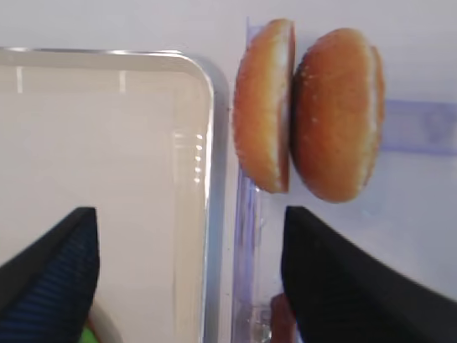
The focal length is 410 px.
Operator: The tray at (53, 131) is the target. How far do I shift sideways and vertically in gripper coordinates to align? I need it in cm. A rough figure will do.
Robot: 11 cm left and 4 cm down.
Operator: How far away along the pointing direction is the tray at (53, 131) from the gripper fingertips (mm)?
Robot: 199 mm.
